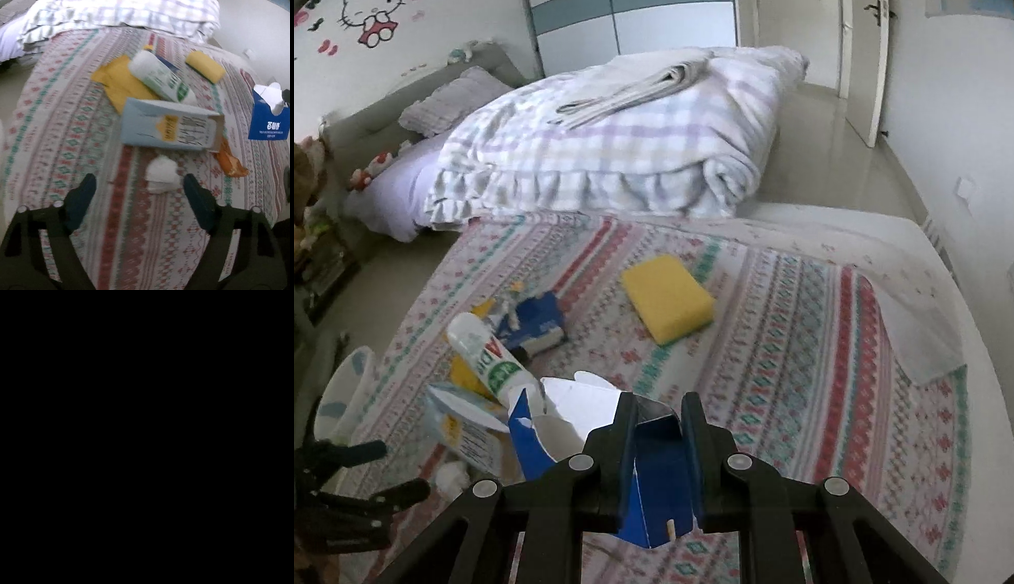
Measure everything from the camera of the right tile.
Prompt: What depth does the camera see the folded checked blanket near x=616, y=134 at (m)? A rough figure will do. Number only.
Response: 0.35

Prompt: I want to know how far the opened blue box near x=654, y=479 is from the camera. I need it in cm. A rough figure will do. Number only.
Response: 10

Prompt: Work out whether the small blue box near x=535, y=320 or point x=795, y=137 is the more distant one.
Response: point x=795, y=137

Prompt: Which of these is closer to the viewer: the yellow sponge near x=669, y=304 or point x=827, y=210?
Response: yellow sponge near x=669, y=304

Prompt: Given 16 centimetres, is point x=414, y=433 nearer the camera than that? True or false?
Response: False.

